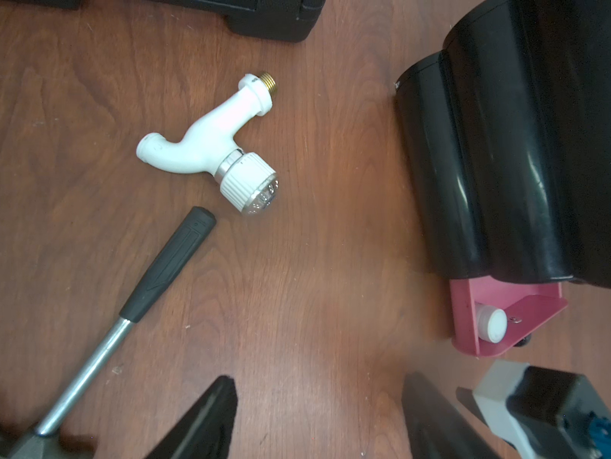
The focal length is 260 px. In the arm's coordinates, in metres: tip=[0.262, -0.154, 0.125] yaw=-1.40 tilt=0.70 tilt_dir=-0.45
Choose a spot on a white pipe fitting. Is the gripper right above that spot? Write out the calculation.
White pipe fitting: at (209, 152)
Where the gripper would land: (256, 316)
Offset right in the image ≈ -0.039 m
Offset up in the image ≈ 0.109 m
Image right, in the arm's axes = (cos(yaw), sin(yaw)) = (cos(-1.40), sin(-1.40)) = (0.170, -0.985)
Image up, in the arm's axes = (-sin(yaw), cos(yaw)) = (0.985, 0.170)
Move = offset right × image right + offset up × image up = -0.039 × (0.170, -0.985) + 0.109 × (0.985, 0.170) = (0.101, 0.057) m
Target = tip + move = (0.262, -0.154) + (0.101, 0.057) = (0.363, -0.097) m
Distance to move = √(0.101² + 0.057²) = 0.116 m
Lined up (within 0.02 m)? 0.116 ≥ 0.02, so no
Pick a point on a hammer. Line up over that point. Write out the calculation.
Hammer: at (186, 238)
Where the gripper would land: (256, 316)
Offset right in the image ≈ -0.051 m
Offset up in the image ≈ 0.056 m
Image right, in the arm's axes = (cos(yaw), sin(yaw)) = (cos(-1.40), sin(-1.40)) = (0.170, -0.985)
Image up, in the arm's axes = (-sin(yaw), cos(yaw)) = (0.985, 0.170)
Move = offset right × image right + offset up × image up = -0.051 × (0.170, -0.985) + 0.056 × (0.985, 0.170) = (0.046, 0.060) m
Target = tip + move = (0.262, -0.154) + (0.046, 0.060) = (0.308, -0.094) m
Distance to move = √(0.046² + 0.060²) = 0.076 m
Lined up before the move (within 0.02 m)? 0.076 ≥ 0.02, so no
